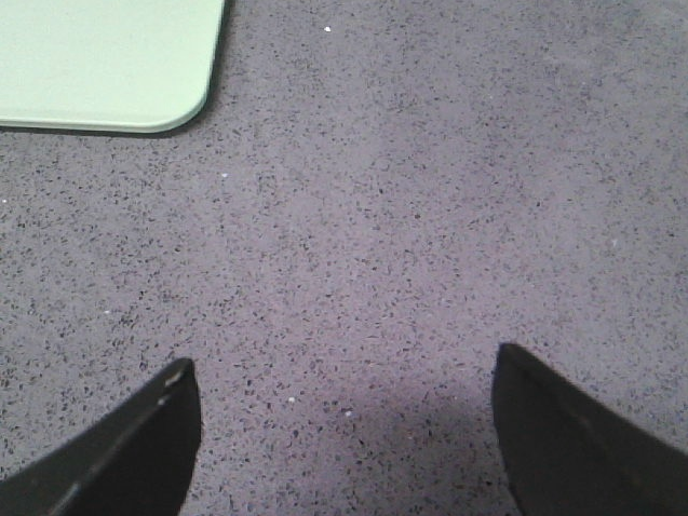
Find the distance between the spot at pixel (309, 118) and the camera.
A) 0.336 m
B) 0.541 m
A
what is distance of the spot at pixel (500, 159) to the camera
A) 0.597 m
B) 0.327 m
B
The spot at pixel (192, 463) is how far from the camera?
A) 0.107 m
B) 0.061 m
C) 0.328 m
D) 0.187 m
A
How far is the spot at pixel (541, 397) from the spot at pixel (19, 178)?
A) 0.512 m
B) 0.312 m
B
Is the spot at pixel (446, 285) at a shallower depth than the spot at pixel (541, 397)?
A) No
B) Yes
A
what's the real distance the spot at pixel (500, 159) to the spot at pixel (192, 463)
A) 0.159 m
B) 0.273 m
B
Determine whether the spot at pixel (19, 178) is located at a distance greater than 0.4 m from the camera.
A) No
B) Yes
A
Can you tell how far the spot at pixel (367, 202) is from the camera?
A) 0.162 m
B) 0.308 m
C) 0.085 m
D) 0.586 m
B
